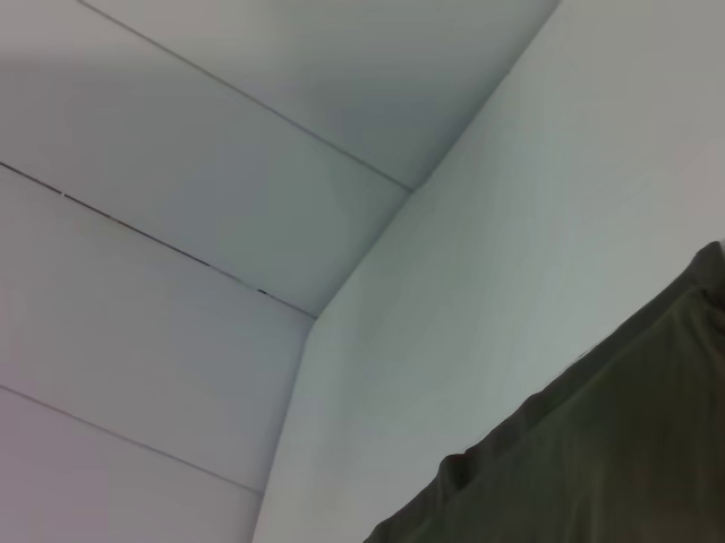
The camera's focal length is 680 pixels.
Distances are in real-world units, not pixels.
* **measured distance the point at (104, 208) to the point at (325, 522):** 694 mm.
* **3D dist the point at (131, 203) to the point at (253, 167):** 233 mm.
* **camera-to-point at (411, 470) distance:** 627 mm.
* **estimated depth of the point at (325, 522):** 772 mm.
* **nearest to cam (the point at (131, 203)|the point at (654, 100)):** The point at (654, 100).
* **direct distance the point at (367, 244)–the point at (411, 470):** 593 mm.
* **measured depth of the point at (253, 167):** 1091 mm.
